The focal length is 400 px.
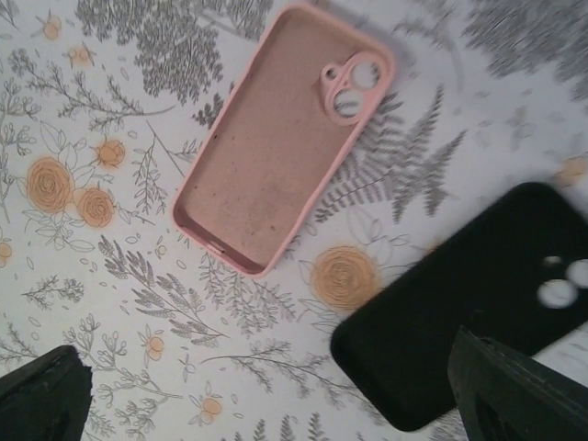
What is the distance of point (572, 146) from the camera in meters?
0.21

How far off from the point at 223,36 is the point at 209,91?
33 millimetres

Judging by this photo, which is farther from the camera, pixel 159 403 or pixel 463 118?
pixel 159 403

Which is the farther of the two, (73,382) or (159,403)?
(159,403)

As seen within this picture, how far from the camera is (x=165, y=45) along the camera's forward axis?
0.796ft

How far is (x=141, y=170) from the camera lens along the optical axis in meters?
0.26

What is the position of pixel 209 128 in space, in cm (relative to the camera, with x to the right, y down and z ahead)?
(-5.3, -5.8, 24.4)

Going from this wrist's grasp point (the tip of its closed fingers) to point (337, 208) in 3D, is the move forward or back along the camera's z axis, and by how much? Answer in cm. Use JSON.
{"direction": "forward", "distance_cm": 14.2}

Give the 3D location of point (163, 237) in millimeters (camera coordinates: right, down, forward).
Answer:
(-88, 11, 258)

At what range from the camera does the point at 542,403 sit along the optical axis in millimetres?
70

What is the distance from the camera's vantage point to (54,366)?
7.9cm

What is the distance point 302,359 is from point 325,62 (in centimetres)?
18.1

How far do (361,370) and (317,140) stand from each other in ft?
0.46

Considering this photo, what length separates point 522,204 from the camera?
21.6 cm

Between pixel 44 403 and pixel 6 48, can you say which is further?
pixel 6 48

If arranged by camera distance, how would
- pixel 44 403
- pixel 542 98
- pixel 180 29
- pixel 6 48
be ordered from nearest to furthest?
pixel 44 403, pixel 542 98, pixel 180 29, pixel 6 48

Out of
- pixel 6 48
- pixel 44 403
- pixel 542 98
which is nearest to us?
pixel 44 403

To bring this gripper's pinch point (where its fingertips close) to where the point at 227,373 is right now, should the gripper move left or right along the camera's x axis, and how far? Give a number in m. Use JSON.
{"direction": "left", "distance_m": 0.041}

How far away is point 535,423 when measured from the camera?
7.3 centimetres

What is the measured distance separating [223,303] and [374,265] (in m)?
0.10

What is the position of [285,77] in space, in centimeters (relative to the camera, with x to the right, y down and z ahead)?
(-0.6, -8.4, 23.3)

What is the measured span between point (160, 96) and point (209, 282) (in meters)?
0.12

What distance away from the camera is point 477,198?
224mm

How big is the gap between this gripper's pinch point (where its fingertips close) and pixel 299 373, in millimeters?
171

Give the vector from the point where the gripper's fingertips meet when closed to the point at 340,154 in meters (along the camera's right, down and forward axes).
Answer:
(0.030, -0.072, 0.133)

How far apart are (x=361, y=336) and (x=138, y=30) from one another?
236mm

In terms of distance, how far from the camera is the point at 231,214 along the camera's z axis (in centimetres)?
24.7
